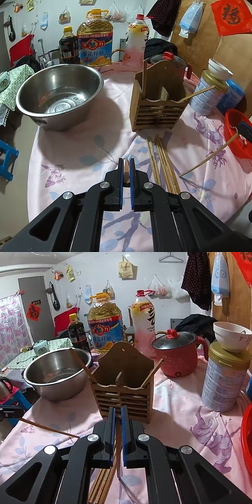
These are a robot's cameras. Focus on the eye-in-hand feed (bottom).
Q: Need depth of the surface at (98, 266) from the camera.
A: 6.5 feet.
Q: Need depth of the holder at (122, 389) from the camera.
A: 1.0 feet.
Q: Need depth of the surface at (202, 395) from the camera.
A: 1.3 feet.
